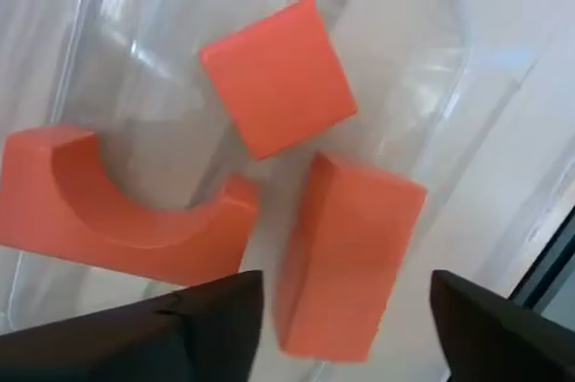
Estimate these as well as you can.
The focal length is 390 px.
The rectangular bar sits 12 mm from the gripper's fingertips.
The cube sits 58 mm from the gripper's fingertips.
